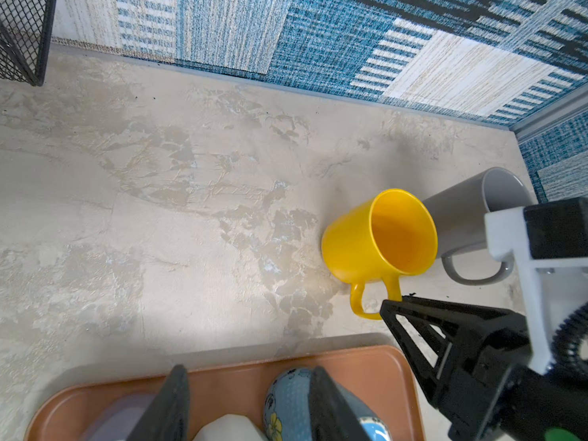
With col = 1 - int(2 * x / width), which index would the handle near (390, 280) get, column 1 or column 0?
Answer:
column 0
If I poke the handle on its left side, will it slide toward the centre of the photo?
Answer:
no
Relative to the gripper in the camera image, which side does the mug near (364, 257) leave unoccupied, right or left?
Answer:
left
